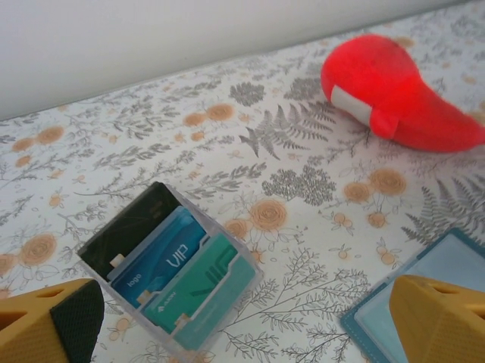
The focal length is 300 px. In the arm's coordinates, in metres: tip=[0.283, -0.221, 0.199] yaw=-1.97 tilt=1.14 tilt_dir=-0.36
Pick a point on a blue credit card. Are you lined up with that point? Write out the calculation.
Blue credit card: pixel (150, 266)
Where the gripper would land if lowered straight down: below the image
Gap right in the image ≈ -0.091 m
Gap up in the image ≈ 0.072 m
Image right, in the arm's axes = (cos(yaw), sin(yaw)) = (cos(-1.97), sin(-1.97)) = (-0.389, -0.921)
Image up, in the arm's axes = (-sin(yaw), cos(yaw)) = (0.921, -0.389)
Move = gap right × image right + gap up × image up = -0.091 × (-0.389, -0.921) + 0.072 × (0.921, -0.389) = (0.102, 0.056) m
Goal = tip + move = (0.283, -0.221) + (0.102, 0.056) = (0.385, -0.165) m
Distance to move = √(0.102² + 0.056²) = 0.116 m
Lined up (within 0.02 m)? 0.116 ≥ 0.02, so no
